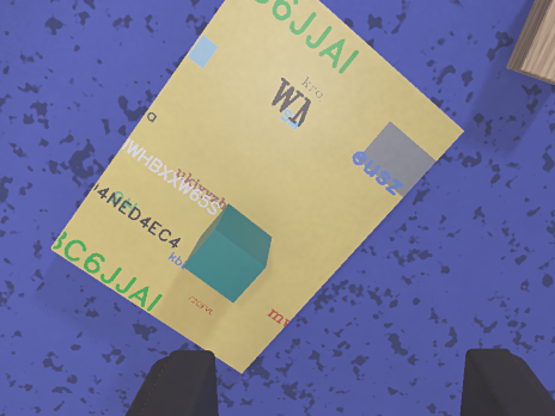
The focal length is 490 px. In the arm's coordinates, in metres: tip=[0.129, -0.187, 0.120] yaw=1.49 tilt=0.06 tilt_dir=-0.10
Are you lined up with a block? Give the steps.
Block: at (230, 254)
Where the gripper would land: (322, 180)
Offset right in the image ≈ -0.051 m
Offset up in the image ≈ -0.029 m
Image right, in the arm's axes = (cos(yaw), sin(yaw)) = (cos(1.49), sin(1.49)) = (0.081, 0.997)
Image up, in the arm's axes = (-sin(yaw), cos(yaw)) = (-0.997, 0.081)
Move = offset right * image right + offset up * image up = -0.051 * (0.081, 0.997) + (-0.029) * (-0.997, 0.081) = (0.025, -0.053) m
Target = tip + move = (0.129, -0.187) + (0.025, -0.053) = (0.154, -0.240) m
Length of the move = sqrt(0.025^2 + (-0.053)^2) = 0.059 m
Lined up (within 0.02 m)? 0.059 >= 0.02, so no
